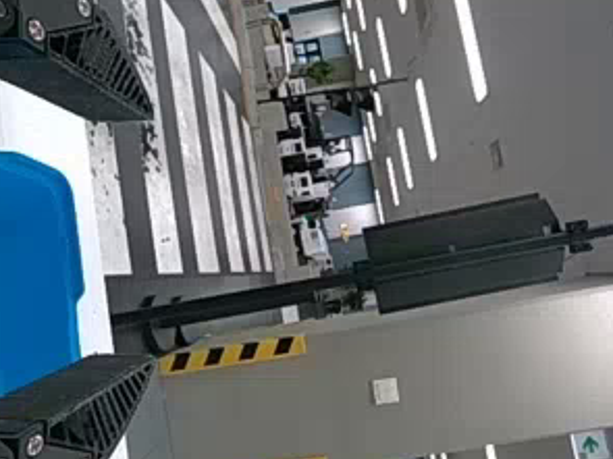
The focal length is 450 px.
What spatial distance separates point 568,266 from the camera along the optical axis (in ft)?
10.581

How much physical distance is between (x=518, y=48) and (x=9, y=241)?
3.952 meters

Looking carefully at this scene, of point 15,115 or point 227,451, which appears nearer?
point 15,115

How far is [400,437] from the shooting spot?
2272mm

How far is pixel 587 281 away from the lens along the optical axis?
8.530 ft

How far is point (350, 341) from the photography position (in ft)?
7.681

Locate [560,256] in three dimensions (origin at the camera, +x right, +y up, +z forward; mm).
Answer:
(944, -101, 1656)

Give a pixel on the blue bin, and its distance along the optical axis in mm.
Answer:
(7, 258), 416 mm

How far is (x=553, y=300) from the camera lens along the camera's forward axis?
2.256m

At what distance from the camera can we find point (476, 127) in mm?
4744

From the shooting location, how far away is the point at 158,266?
105.00 inches

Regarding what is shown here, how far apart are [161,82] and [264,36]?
15.322 feet

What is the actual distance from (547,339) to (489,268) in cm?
87.2

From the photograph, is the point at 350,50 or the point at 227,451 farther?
the point at 350,50

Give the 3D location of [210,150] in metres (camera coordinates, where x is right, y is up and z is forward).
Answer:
(-0.910, 0.753, 4.325)

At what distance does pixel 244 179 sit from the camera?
5.777 metres

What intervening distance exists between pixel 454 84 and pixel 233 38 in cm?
347.7

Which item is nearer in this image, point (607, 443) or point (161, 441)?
point (161, 441)
